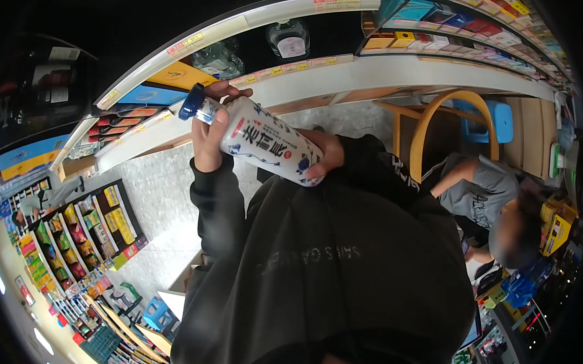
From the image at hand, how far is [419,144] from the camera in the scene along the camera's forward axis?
622 millimetres

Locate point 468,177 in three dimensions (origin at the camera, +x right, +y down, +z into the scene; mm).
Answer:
(733, -16, 578)

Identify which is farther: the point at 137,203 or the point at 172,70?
the point at 137,203

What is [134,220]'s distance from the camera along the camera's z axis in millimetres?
1652

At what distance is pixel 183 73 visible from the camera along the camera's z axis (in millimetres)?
356

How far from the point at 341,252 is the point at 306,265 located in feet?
0.155

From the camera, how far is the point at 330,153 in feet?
1.065

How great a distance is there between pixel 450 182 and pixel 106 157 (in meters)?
1.577

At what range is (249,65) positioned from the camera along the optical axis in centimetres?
46.2

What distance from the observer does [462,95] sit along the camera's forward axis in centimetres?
50.3

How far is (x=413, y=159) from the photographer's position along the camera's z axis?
0.641 metres

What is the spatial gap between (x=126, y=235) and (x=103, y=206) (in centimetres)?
40.0

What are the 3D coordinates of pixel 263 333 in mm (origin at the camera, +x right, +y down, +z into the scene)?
(-27, 149, 152)

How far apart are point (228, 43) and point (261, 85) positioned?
0.157 meters

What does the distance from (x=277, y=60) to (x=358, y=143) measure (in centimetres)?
30.7

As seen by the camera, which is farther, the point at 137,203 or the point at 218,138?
the point at 137,203

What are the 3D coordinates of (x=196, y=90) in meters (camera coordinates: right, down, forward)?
(-0.115, -0.111, 0.205)

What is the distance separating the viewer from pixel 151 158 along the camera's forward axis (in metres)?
1.487

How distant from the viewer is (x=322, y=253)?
22.2cm

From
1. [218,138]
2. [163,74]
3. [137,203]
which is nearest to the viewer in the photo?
[218,138]

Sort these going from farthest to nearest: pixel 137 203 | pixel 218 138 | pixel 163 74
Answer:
pixel 137 203, pixel 163 74, pixel 218 138

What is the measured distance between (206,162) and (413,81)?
615 millimetres
